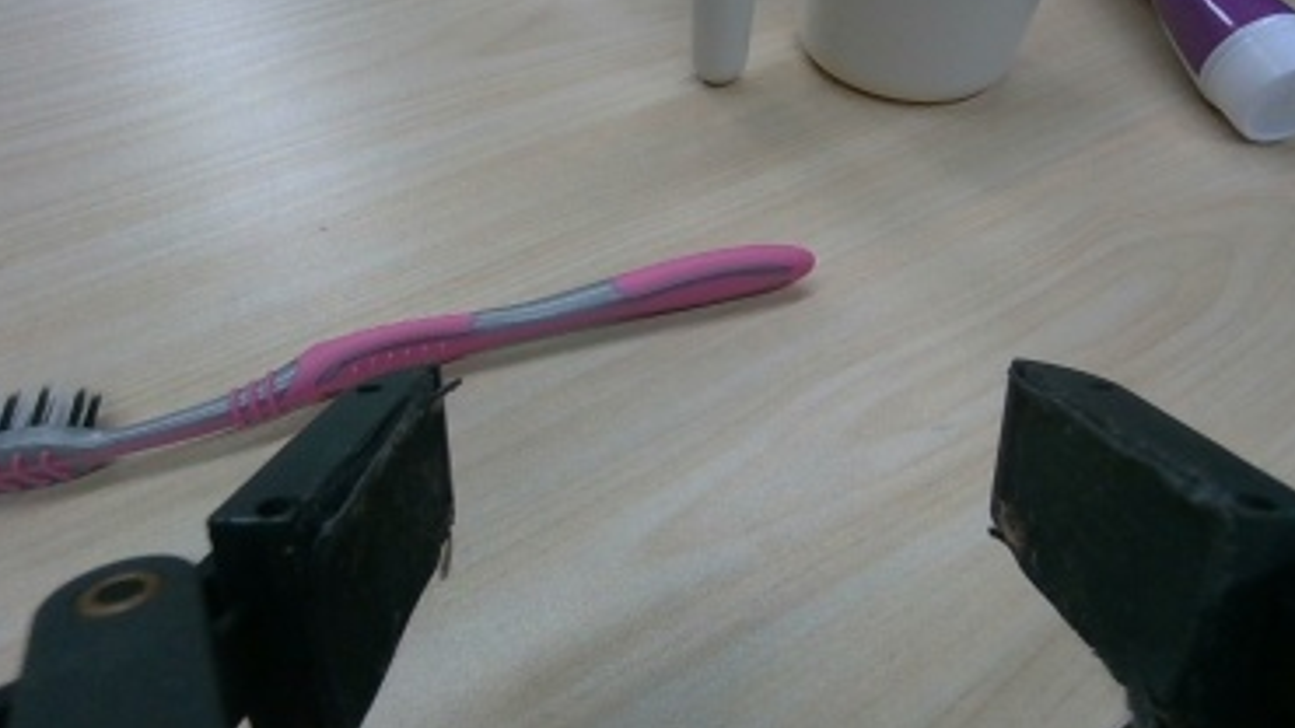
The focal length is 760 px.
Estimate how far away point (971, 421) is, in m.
0.163
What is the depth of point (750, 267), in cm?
17.5
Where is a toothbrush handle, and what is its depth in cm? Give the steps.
Pixel: (694, 281)
Endpoints: (291, 379), (804, 251)
Size in pixels = sqrt((804 - 291)**2 + (379 - 251)**2) = 529 px
Actual size ~ 11.6 cm
Depth = focal length * actual size / size in pixels = 760 * 11.6 / 529 = 16.7 cm
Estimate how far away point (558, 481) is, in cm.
15.0
